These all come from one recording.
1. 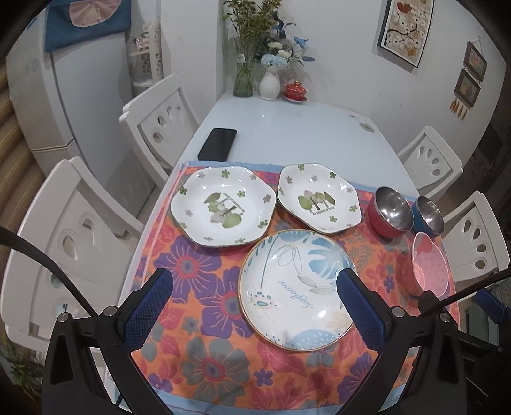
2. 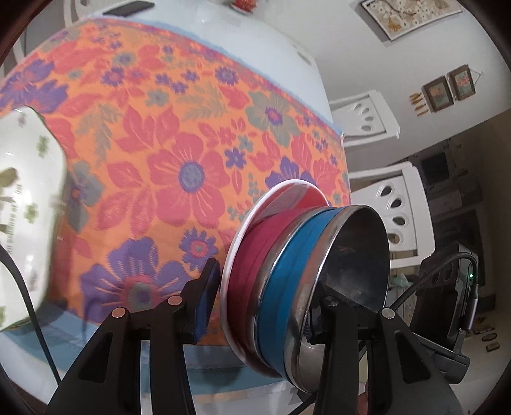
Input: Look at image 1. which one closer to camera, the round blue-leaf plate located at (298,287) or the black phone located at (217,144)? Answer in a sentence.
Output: Comparing the round blue-leaf plate located at (298,287) with the black phone located at (217,144), the nearer to the camera is the round blue-leaf plate.
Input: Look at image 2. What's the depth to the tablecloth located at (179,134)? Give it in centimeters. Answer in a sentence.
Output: The distance from the camera to the tablecloth located at (179,134) is 20.6 cm.
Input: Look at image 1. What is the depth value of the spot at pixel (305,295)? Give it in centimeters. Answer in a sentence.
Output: Relative to the camera, the spot at pixel (305,295) sits at a depth of 28.7 cm.
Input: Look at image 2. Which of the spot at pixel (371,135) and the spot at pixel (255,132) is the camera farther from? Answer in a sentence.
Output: In terms of distance to the camera, between the spot at pixel (371,135) and the spot at pixel (255,132) the larger belongs to the spot at pixel (371,135).
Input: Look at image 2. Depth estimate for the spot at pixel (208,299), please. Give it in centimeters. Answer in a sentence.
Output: In camera coordinates, the spot at pixel (208,299) has a depth of 9.0 cm.
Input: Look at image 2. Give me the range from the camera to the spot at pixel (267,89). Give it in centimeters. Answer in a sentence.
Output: Measured from the camera, the spot at pixel (267,89) is 34.0 cm away.
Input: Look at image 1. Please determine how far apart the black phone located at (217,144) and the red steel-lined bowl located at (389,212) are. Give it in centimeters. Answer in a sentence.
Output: The distance of the black phone located at (217,144) from the red steel-lined bowl located at (389,212) is about 48.2 cm.
